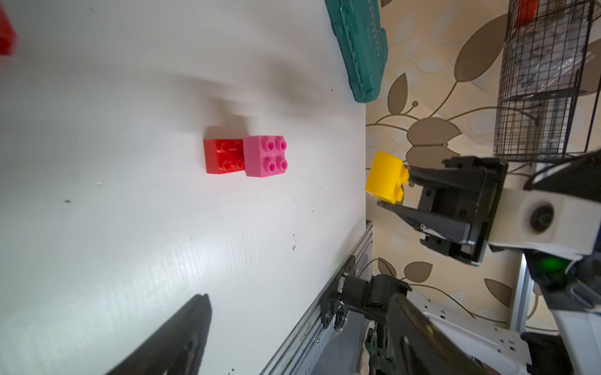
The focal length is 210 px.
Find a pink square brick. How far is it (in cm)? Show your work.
Position in the image: (266, 163)
Endpoints: (264, 136), (266, 176)
Size in the image = sqrt((266 - 264)^2 + (176 - 136)^2) = 40 px
Real size: about 3.1 cm
Depth = focal length * real size / size in the image = 210 * 3.1 / 40 = 16.3 cm
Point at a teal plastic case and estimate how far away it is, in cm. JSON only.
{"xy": [360, 33], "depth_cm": 40.8}
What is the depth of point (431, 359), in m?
0.065
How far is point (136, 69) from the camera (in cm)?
15.8
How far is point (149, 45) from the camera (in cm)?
16.4
